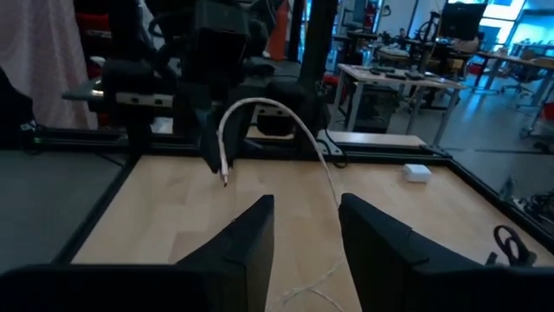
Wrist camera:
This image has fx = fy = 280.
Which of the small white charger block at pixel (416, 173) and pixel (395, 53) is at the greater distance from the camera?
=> pixel (395, 53)
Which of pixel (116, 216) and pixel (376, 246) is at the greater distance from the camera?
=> pixel (116, 216)
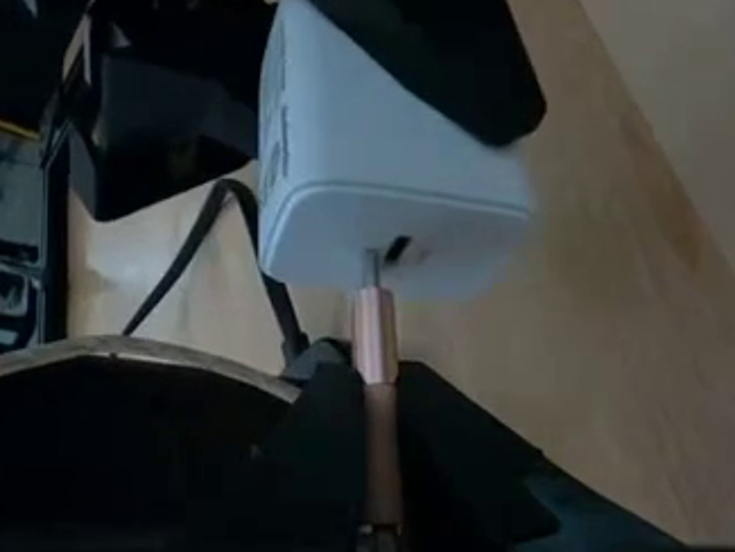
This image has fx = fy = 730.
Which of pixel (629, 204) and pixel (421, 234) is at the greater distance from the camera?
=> pixel (629, 204)
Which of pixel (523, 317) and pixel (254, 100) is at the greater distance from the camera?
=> pixel (523, 317)
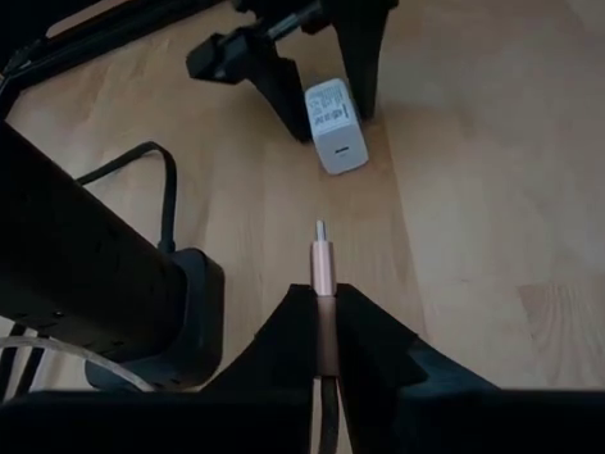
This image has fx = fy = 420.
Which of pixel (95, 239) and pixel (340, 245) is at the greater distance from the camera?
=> pixel (340, 245)
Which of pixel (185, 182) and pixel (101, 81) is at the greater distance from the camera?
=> pixel (101, 81)
